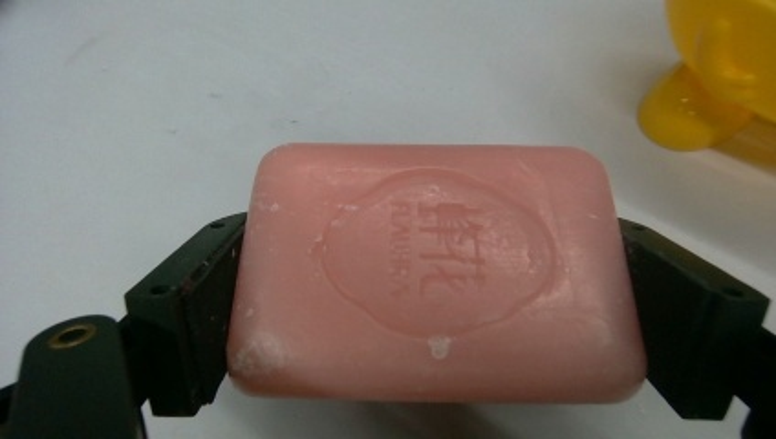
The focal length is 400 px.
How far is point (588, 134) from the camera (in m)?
0.150
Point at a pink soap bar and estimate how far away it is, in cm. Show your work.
Location: (434, 282)
Endpoints: (239, 271), (627, 275)
Size in the image = sqrt((627 - 239)^2 + (275 - 271)^2) = 388 px
Actual size: about 7.4 cm
Depth = focal length * actual size / size in the image = 400 * 7.4 / 388 = 7.6 cm
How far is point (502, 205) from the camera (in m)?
0.077
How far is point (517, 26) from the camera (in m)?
0.176
